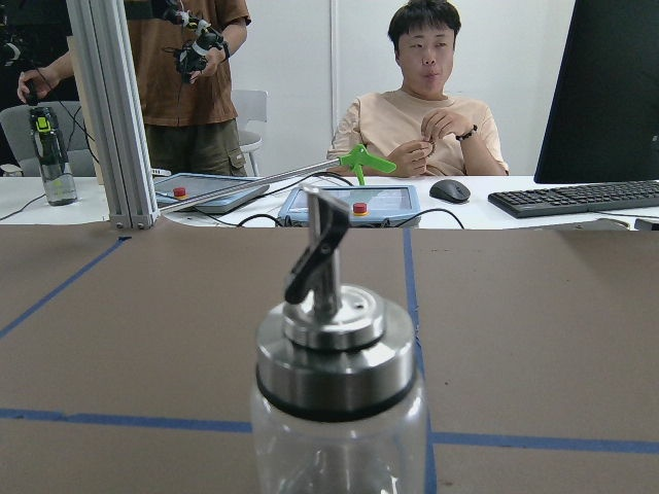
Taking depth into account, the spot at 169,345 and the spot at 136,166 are 33.0 cm apart.
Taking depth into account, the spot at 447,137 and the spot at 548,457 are 121.1 cm apart.
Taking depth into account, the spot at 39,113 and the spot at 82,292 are 79.8 cm apart.
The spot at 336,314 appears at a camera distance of 14.9 cm.
